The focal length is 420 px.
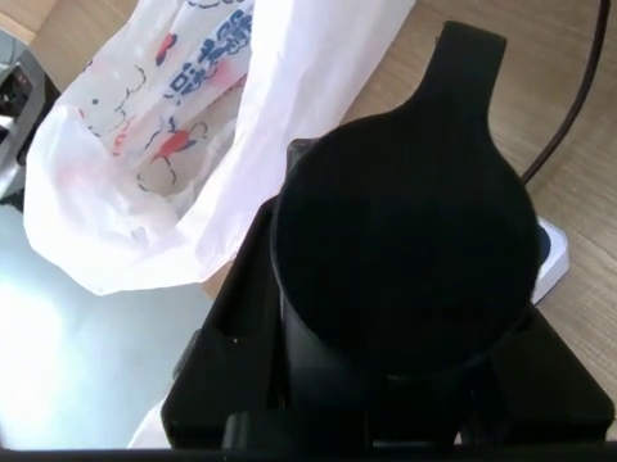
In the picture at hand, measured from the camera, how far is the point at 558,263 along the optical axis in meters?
0.185

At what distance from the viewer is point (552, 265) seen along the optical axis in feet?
0.605

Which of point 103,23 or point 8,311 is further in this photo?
point 8,311

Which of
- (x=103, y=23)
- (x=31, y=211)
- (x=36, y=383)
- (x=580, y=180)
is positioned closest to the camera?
(x=580, y=180)

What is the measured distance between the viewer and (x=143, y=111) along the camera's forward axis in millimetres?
368

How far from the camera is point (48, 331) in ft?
5.590

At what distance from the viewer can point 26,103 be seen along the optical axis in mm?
1685

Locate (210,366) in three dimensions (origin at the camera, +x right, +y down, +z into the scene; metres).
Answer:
(-0.018, 0.025, 0.077)

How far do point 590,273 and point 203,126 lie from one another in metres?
0.321

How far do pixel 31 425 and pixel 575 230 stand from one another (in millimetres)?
2018

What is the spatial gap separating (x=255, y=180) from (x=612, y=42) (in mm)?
229

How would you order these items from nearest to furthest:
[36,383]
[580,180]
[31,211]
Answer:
1. [580,180]
2. [31,211]
3. [36,383]

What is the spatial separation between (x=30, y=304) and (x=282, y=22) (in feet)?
6.596

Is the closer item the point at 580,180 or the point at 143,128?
the point at 580,180

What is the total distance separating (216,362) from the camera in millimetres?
77

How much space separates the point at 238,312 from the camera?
8.9cm

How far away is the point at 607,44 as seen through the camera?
0.238m

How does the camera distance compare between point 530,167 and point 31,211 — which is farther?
point 31,211

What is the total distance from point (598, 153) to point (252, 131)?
20.1cm

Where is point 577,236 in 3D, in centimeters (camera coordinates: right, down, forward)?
(15.0, 0.3, 22.8)

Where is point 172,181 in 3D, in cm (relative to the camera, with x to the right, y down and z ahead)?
(-12.4, -4.6, 38.9)

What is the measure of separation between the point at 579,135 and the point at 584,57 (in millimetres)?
50

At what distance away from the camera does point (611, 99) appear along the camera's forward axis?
232mm
